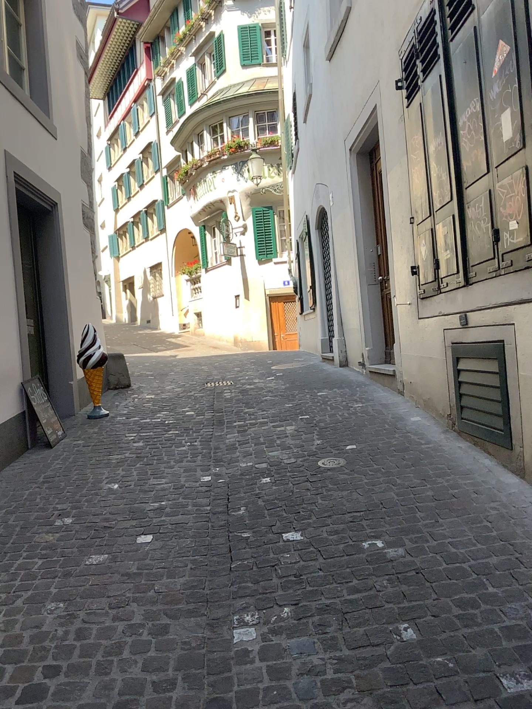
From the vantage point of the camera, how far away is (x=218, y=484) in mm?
3760

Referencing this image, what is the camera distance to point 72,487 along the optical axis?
152 inches

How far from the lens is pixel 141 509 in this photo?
3.44 metres

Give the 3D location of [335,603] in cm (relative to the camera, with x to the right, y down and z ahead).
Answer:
(27, 99, 232)

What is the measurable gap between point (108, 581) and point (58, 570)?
30 cm

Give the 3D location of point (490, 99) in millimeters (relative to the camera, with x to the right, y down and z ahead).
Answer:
(1218, -1379, 3230)

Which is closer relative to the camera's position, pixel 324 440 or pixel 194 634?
pixel 194 634

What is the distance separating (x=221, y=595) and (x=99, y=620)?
19.3 inches

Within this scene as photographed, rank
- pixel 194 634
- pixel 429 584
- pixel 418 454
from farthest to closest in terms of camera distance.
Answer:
1. pixel 418 454
2. pixel 429 584
3. pixel 194 634

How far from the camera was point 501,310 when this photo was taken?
132 inches

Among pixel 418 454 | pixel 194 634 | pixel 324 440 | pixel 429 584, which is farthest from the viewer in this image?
pixel 324 440

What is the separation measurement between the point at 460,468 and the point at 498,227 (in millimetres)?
1438

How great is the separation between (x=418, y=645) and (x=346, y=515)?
111 cm

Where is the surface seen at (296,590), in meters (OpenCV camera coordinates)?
(0.12, 0.99, 2.46)

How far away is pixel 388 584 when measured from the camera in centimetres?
241

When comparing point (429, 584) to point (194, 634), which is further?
point (429, 584)

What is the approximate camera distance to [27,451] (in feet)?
15.3

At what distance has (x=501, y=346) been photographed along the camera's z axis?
339 centimetres

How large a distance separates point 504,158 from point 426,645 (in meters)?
2.46

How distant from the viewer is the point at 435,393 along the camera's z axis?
4715mm

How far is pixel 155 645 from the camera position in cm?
216

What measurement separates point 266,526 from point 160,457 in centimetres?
154
